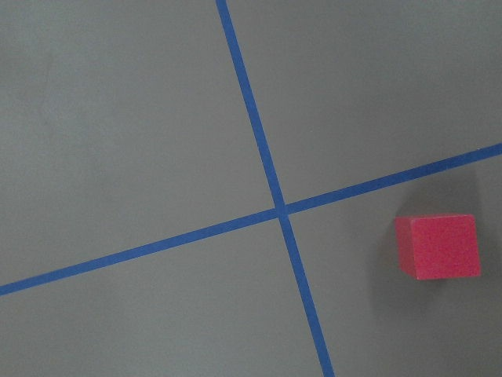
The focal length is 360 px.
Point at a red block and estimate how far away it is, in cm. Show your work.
Position in the image: (436, 243)
Edges: (435, 215), (439, 278)
Size in pixels = √((439 - 435)² + (278 - 215)²) = 63 px
Physical size ≈ 5.1 cm
Depth = focal length × physical size / size in pixels = 360 × 5.1 / 63 = 29.1 cm
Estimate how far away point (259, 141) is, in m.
0.363
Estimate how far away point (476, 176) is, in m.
0.339
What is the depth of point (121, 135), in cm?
38.0
